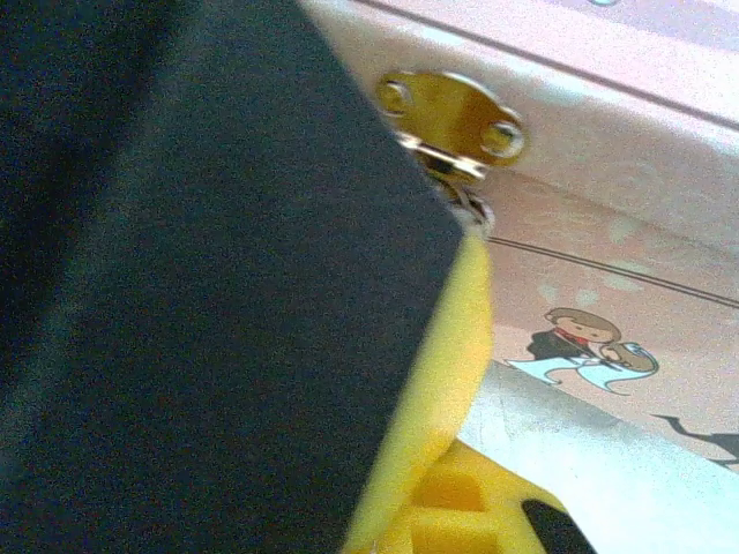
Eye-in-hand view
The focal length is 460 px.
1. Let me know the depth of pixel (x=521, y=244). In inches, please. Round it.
Pixel (x=521, y=244) sits about 3 inches away.
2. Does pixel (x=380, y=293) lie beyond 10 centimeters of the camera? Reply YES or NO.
NO.
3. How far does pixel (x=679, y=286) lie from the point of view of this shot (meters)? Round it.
0.07 meters from the camera.
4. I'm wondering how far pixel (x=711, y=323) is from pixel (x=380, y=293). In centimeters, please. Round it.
approx 7 centimeters
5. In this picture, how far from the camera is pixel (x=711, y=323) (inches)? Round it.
Roughly 3 inches from the viewpoint.
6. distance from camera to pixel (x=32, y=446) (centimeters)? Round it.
Depth: 3 centimeters.
